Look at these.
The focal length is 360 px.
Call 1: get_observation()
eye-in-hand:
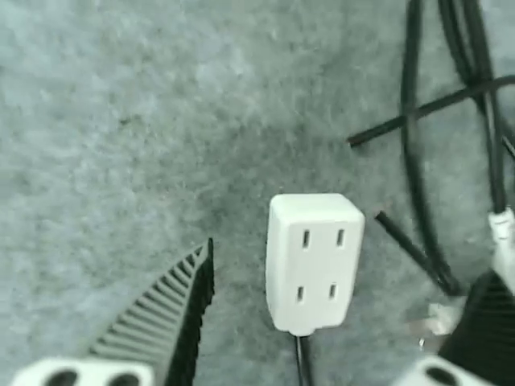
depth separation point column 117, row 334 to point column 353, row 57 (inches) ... 2.1
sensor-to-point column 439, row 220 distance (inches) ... 6.1
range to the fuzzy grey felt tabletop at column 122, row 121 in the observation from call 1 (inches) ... 5.1
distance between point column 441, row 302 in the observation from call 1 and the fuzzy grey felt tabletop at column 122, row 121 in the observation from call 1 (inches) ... 6.0
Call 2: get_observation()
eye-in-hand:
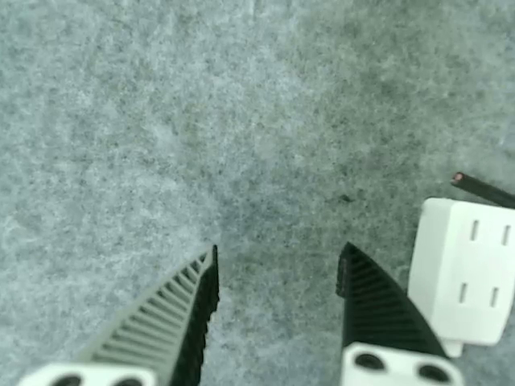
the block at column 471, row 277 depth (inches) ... 4.9
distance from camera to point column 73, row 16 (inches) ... 4.8
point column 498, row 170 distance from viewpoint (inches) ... 5.6
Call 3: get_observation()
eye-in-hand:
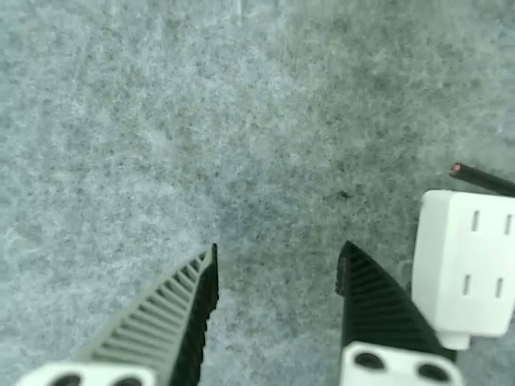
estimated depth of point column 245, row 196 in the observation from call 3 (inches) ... 5.3
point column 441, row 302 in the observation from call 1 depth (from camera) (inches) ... 6.3
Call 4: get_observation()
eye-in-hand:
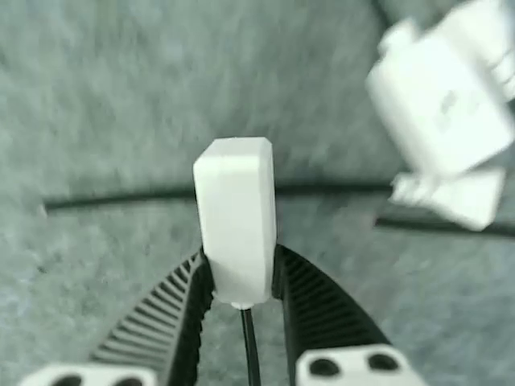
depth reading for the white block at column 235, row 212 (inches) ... 4.2
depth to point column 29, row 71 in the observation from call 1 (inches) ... 4.8
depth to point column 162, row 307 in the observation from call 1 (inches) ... 3.6
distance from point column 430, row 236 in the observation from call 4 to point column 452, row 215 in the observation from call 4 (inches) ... 0.6
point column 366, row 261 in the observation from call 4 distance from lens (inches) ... 6.0
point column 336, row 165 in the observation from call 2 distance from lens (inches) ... 5.3
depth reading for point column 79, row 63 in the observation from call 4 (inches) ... 5.3
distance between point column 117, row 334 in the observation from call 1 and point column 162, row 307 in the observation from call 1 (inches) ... 0.5
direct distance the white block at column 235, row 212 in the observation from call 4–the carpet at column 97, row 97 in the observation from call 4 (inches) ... 2.9
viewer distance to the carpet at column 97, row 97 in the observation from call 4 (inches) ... 5.3
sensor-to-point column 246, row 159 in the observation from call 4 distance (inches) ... 4.0
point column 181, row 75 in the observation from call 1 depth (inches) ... 5.1
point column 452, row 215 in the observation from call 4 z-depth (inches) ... 5.7
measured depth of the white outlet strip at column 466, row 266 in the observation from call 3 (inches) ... 4.8
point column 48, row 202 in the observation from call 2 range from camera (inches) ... 5.0
